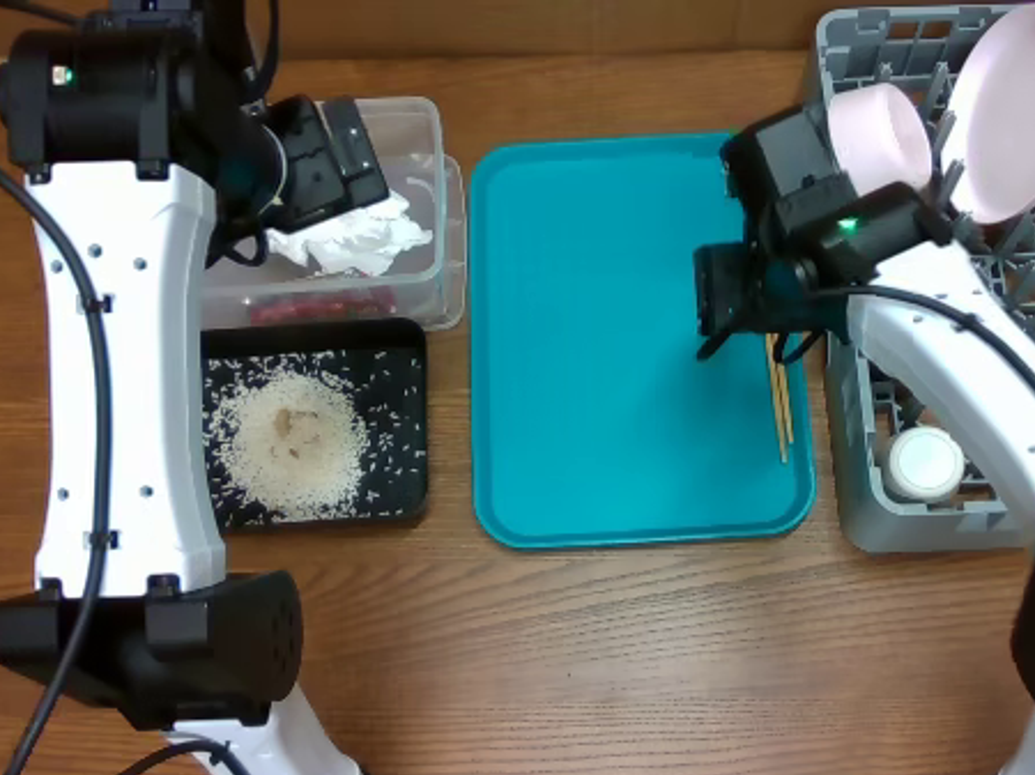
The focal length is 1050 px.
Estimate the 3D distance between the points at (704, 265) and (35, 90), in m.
0.454
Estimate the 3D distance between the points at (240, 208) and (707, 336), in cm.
34.4
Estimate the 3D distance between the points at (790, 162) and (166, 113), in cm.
35.1
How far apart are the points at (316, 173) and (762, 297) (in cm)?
29.9
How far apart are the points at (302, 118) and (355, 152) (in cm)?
3.6
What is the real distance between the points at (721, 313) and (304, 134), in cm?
30.4
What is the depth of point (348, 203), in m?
0.620
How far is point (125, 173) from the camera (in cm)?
42.7
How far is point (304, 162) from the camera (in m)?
0.611
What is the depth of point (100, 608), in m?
0.484
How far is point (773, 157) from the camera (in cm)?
62.6
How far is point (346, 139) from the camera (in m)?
0.631
